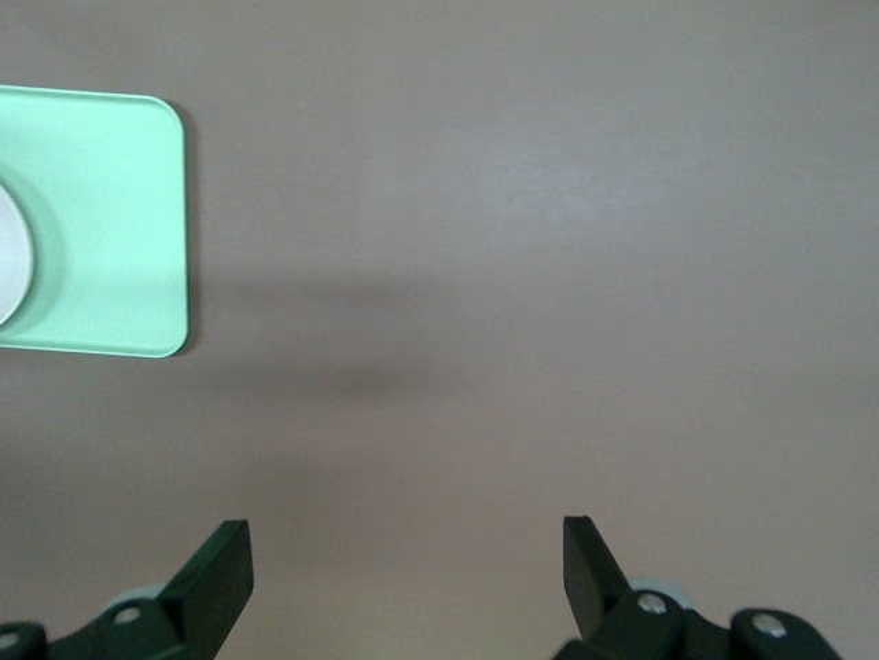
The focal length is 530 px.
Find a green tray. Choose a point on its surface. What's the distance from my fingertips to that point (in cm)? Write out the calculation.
Where the fingertips would meet: pixel (407, 525), depth ≈ 16.4 cm
Green tray: pixel (92, 178), depth ≈ 54.0 cm
Ahead = object depth - fingertip depth = 54.0 - 16.4 = 37.6 cm
Right of the fingertips ≈ -34.9 cm
Down from the fingertips ≈ -21.8 cm
Straight-line distance = √(ahead² + right² + down²) = √(37.6² + (-34.9)² + (-21.8)²) = 55.7 cm
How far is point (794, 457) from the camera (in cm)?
58.4
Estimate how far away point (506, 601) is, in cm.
62.7
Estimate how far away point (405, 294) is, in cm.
56.0
